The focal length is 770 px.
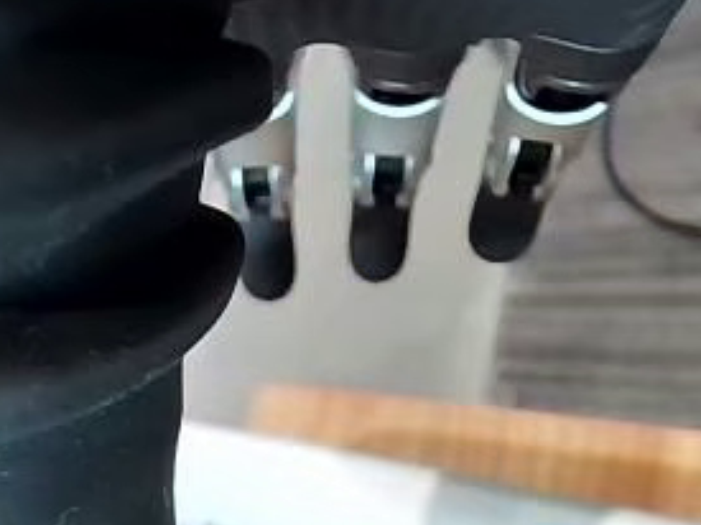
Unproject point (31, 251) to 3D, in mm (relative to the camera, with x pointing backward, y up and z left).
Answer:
(-52, 1, 21)

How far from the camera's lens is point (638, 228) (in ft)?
2.299

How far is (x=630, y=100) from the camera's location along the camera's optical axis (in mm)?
744

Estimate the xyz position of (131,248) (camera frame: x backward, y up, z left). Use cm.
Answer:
(-5.9, 0.1, 1.7)

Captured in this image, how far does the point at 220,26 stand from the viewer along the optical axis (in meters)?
0.063

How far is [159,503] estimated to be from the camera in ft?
0.228

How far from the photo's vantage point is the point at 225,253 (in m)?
0.069

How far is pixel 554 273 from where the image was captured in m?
0.750

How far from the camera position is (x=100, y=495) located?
62mm

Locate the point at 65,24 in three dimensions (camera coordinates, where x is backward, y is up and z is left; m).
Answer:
(-0.051, 0.015, 0.018)

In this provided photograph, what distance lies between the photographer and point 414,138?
0.166 meters

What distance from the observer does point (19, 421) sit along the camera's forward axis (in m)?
0.053
